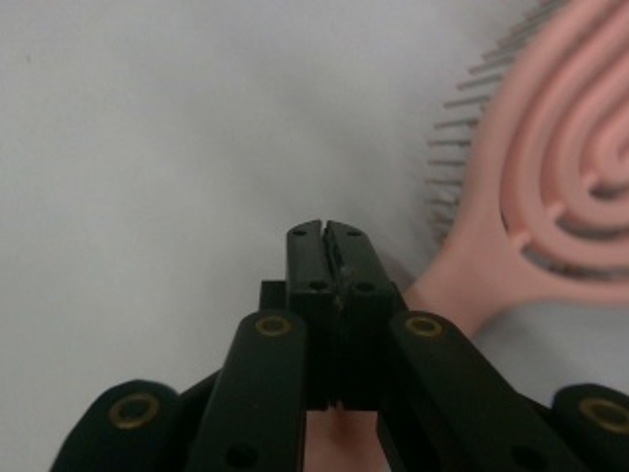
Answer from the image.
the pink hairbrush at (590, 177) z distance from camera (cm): 10.3
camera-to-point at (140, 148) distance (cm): 13.2
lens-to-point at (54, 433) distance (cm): 10.9
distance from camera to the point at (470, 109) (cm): 14.1
